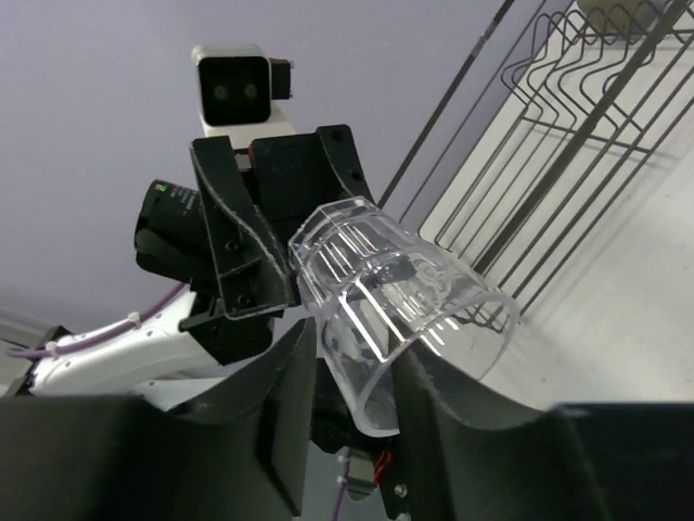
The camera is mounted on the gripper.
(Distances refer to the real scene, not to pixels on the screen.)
The distance separating point (x=119, y=259) and point (x=632, y=113) is roughly 701 millimetres.
Point (x=551, y=319) appears at a camera distance of 401 millimetres.
The depth of point (x=158, y=122) is 585 millimetres.
The distance from the camera to point (x=632, y=113) comes out to 400 millimetres.
The direct distance between point (x=410, y=117) and point (x=551, y=319) works out to 381 millimetres.
Looking at point (x=75, y=299) and point (x=339, y=169), the one further back is point (x=75, y=299).
